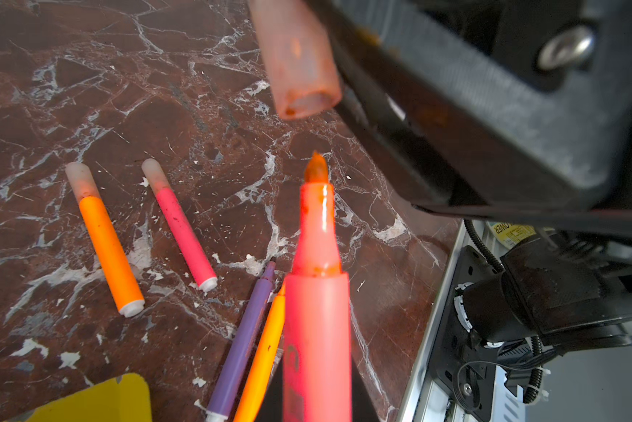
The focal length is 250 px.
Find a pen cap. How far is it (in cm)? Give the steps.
Pixel: (299, 63)
Opposite edges: (263, 62), (330, 44)
Size in the image = sqrt((330 - 263)^2 + (62 - 44)^2) = 69 px
Real size: about 1.5 cm
Depth = focal length * real size / size in the image = 250 * 1.5 / 69 = 5.4 cm
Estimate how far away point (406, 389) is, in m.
0.234
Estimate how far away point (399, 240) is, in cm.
33.3
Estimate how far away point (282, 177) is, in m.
0.309
